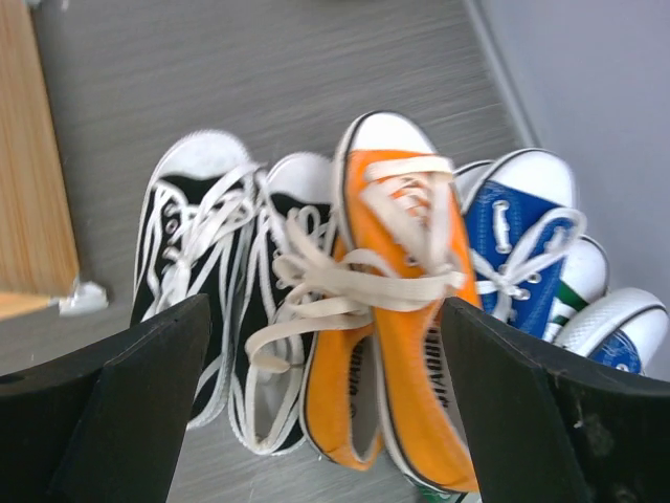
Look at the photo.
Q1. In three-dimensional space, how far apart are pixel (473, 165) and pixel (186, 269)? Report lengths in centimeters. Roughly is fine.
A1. Around 26 centimeters, point to point.

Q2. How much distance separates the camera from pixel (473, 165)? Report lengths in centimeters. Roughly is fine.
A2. It's roughly 37 centimeters from the lens.

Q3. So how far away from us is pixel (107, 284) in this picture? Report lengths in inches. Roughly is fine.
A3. The depth is 14 inches.

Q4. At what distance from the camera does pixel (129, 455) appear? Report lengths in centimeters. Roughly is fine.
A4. Estimated at 9 centimeters.

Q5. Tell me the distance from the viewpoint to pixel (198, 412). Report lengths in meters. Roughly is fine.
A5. Estimated at 0.30 meters.

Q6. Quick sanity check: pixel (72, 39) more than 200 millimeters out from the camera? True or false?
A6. true

